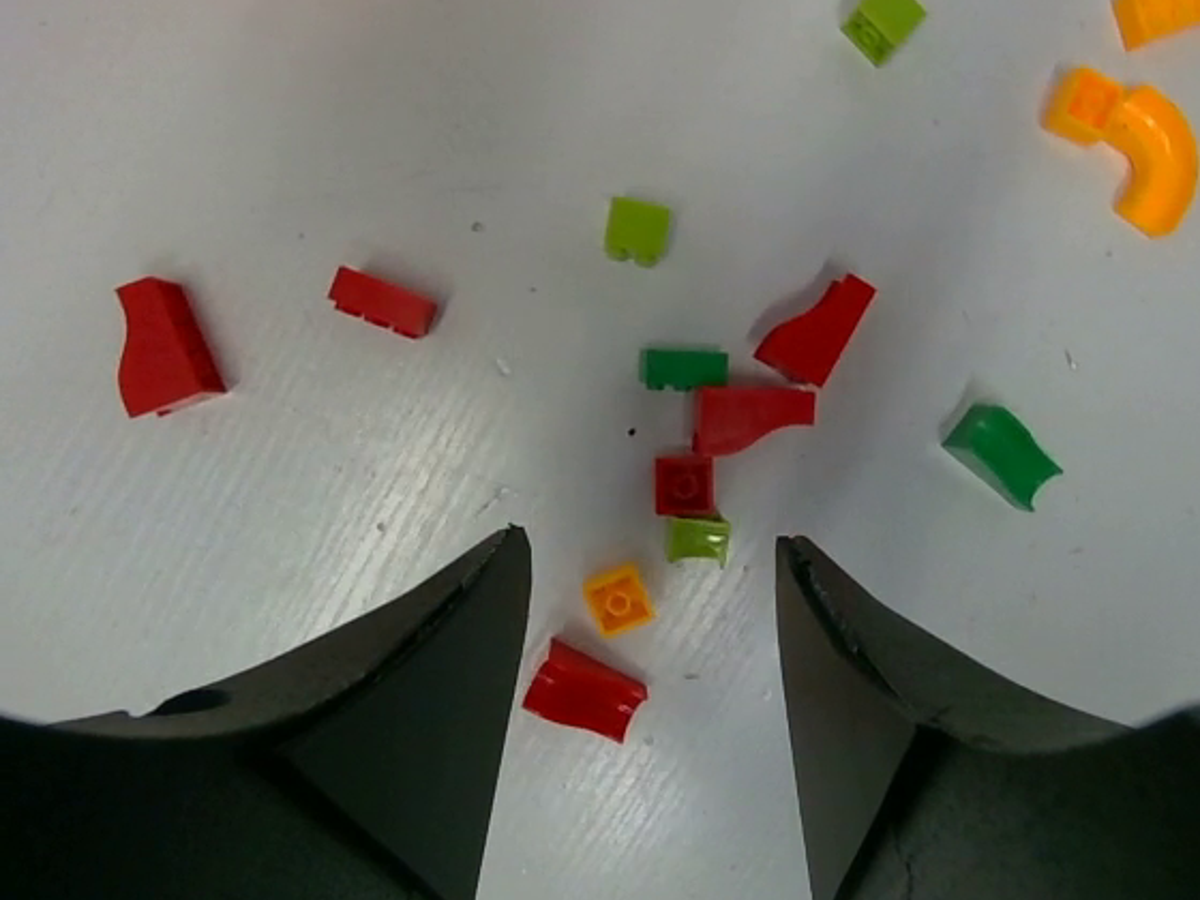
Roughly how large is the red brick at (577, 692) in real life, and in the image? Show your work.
Physical size ≈ 3.0 cm
Opposite edges: (537, 671), (630, 720)
Size in pixels = sqrt((630 - 537)^2 + (720 - 671)^2) = 105 px
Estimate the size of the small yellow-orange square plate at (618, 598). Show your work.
Physical size ≈ 1.8 cm
Opposite edges: (605, 573), (633, 628)
Size in pixels = sqrt((633 - 605)^2 + (628 - 573)^2) = 62 px
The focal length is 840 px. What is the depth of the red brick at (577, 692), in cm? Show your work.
Depth = focal length * physical size / size in pixels = 840 * 3.0 / 105 = 24.0 cm
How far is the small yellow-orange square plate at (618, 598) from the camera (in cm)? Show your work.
Depth = focal length * physical size / size in pixels = 840 * 1.8 / 62 = 24.4 cm
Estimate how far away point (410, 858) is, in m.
0.086
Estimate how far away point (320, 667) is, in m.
0.085
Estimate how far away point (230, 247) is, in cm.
22.6
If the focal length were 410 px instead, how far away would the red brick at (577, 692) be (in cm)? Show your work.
Depth = focal length * physical size / size in pixels = 410 * 3.0 / 105 = 11.7 cm
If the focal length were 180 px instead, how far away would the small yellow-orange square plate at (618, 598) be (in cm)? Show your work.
Depth = focal length * physical size / size in pixels = 180 * 1.8 / 62 = 5.2 cm
